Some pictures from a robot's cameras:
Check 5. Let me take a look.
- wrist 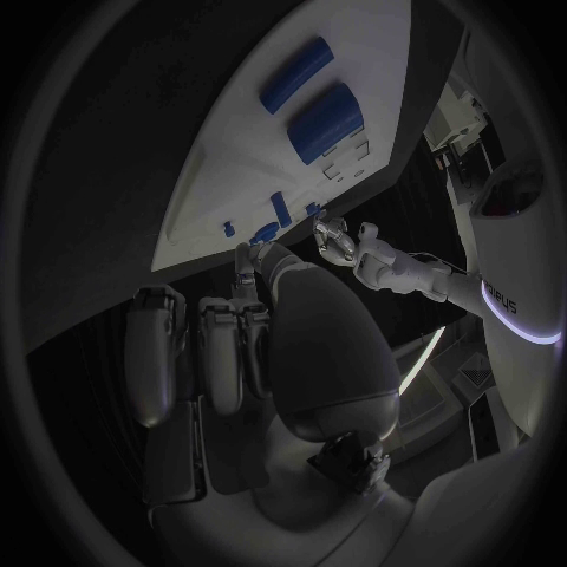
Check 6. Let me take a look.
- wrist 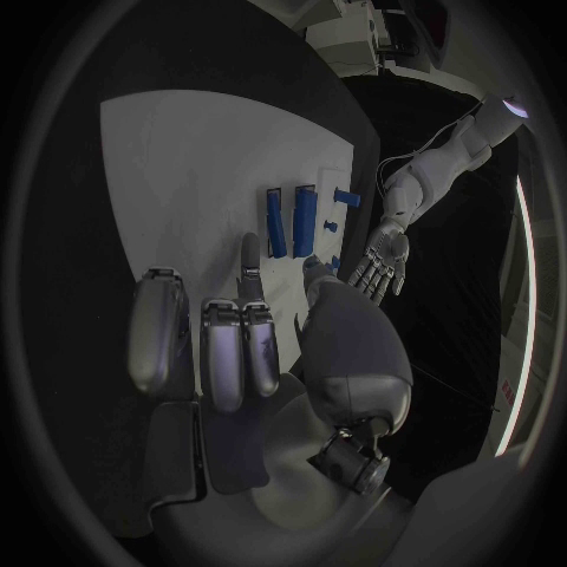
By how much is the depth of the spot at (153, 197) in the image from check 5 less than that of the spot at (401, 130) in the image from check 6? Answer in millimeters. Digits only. 695
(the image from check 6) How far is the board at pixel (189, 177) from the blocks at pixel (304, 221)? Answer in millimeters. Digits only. 118
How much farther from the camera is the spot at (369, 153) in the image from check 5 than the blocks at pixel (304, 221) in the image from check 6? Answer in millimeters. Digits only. 42
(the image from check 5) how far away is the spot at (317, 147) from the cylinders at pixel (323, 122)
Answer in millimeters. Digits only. 18
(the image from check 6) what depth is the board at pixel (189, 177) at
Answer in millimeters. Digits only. 92
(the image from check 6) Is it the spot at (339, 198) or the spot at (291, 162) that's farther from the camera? spot at (339, 198)
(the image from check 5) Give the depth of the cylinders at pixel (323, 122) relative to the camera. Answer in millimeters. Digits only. 95
